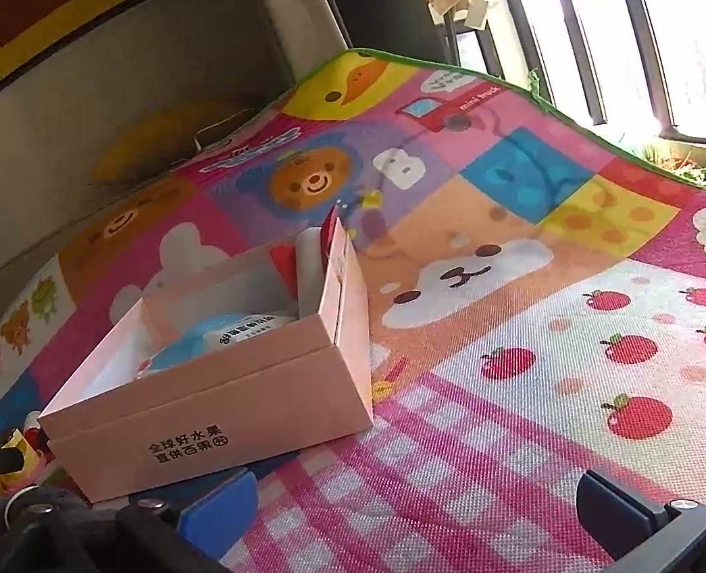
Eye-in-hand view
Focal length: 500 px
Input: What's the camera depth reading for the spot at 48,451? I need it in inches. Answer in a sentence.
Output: The spot at 48,451 sits 15.0 inches from the camera.
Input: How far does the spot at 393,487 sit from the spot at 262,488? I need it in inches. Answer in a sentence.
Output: The vector from the spot at 262,488 to the spot at 393,487 has a length of 2.9 inches.
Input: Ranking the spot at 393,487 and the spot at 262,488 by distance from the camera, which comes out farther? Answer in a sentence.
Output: Of the two, the spot at 393,487 and the spot at 262,488, the farther is the spot at 262,488.
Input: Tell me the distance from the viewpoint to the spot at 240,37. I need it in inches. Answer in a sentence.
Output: The estimated depth of the spot at 240,37 from the camera is 48.7 inches.
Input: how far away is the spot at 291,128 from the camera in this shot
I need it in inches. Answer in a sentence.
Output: Looking through the camera, the spot at 291,128 is about 27.3 inches away.
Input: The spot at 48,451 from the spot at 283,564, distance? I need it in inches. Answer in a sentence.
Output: distance from the spot at 48,451 to the spot at 283,564 is roughly 12.7 inches
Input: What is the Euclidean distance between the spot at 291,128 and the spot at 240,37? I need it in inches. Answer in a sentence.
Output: The spot at 291,128 and the spot at 240,37 are 29.4 inches apart.
